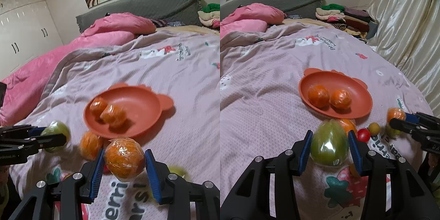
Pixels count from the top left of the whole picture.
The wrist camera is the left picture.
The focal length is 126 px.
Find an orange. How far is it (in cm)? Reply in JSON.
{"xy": [124, 158], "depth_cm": 9.9}
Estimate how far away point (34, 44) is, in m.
1.621
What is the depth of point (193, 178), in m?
0.122
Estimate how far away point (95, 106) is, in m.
0.225
